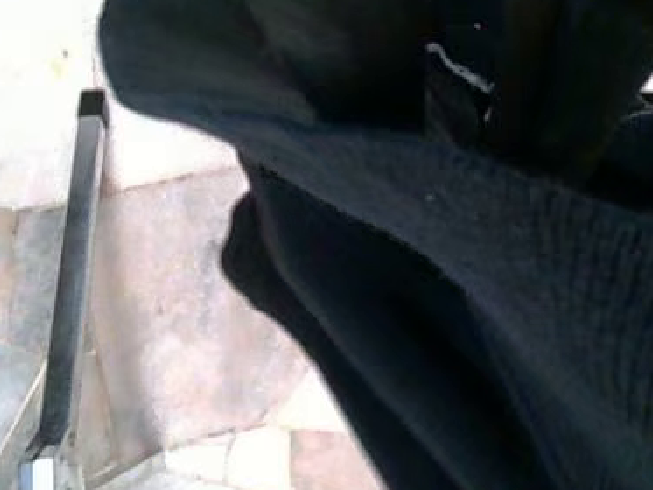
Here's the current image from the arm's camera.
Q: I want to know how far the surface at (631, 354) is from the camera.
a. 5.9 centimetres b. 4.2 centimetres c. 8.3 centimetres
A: a. 5.9 centimetres
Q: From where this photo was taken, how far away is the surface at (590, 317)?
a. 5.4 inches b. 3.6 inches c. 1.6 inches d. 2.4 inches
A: d. 2.4 inches
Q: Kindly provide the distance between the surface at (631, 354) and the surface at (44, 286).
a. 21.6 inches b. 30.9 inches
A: b. 30.9 inches
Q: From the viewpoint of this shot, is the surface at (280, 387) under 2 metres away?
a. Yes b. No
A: a. Yes
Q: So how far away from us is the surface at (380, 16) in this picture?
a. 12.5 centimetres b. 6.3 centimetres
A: b. 6.3 centimetres
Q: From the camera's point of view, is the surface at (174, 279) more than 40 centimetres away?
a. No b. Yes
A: b. Yes
